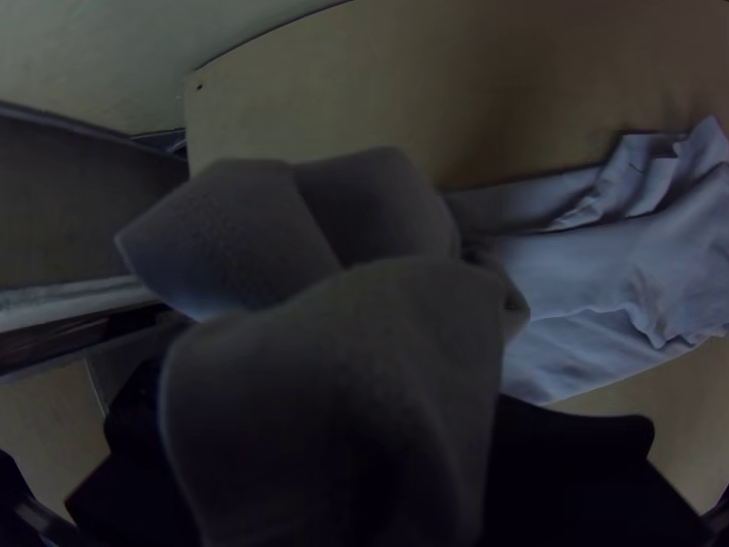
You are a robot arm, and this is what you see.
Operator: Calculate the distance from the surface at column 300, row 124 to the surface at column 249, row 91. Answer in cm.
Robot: Around 7 cm, point to point.
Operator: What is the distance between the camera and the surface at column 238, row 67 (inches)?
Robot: Estimated at 12 in.
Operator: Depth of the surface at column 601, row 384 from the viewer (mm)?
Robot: Estimated at 243 mm.
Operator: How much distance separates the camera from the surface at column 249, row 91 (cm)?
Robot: Close to 30 cm.
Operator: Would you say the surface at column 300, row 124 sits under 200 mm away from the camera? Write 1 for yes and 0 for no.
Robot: 0
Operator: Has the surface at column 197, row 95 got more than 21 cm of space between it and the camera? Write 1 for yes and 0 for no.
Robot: 1
